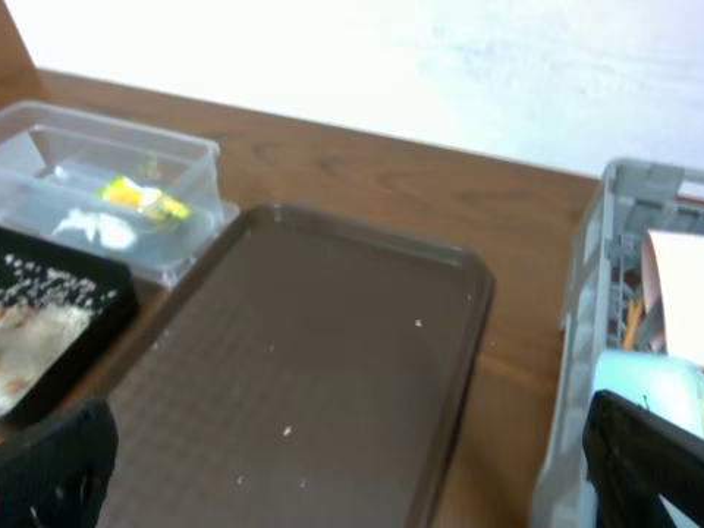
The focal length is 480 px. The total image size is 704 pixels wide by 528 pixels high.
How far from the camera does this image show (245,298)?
0.49m

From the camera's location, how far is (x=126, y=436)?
1.264ft

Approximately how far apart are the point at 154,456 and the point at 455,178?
474mm

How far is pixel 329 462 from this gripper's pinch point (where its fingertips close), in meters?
0.30

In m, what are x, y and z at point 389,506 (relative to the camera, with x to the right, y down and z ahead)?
(0.027, 0.176, 0.345)

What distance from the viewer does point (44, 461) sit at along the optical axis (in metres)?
0.07

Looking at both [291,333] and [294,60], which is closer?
[291,333]

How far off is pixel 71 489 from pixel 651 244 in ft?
1.29

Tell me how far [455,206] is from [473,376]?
24.2 centimetres

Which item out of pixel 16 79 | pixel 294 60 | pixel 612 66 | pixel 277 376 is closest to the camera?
pixel 277 376

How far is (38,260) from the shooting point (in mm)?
527

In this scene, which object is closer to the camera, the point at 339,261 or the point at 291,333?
the point at 291,333

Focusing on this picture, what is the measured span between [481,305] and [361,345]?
0.12 metres

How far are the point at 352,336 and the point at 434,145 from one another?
1.169ft

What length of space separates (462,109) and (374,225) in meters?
0.22

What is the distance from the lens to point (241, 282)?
50.4cm

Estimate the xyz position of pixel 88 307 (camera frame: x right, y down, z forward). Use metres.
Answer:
(-0.272, 0.045, 0.483)

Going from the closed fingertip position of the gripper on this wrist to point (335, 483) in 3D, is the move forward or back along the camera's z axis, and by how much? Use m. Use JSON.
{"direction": "forward", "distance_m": 0.262}

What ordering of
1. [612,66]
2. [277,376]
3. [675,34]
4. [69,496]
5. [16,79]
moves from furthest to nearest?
[16,79] > [612,66] > [675,34] > [277,376] > [69,496]

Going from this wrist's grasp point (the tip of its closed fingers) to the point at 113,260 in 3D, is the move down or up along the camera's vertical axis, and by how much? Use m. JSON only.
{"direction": "up", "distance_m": 0.038}

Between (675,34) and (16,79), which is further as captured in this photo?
(16,79)

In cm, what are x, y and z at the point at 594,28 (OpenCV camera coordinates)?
(26.4, -25.6, 51.9)

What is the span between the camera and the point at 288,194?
617 mm

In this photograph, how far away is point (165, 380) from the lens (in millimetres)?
421

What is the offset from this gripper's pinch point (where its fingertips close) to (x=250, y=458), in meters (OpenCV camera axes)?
(-0.078, 0.118, 0.277)

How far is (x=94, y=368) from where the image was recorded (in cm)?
43.1

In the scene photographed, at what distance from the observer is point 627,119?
0.56 meters
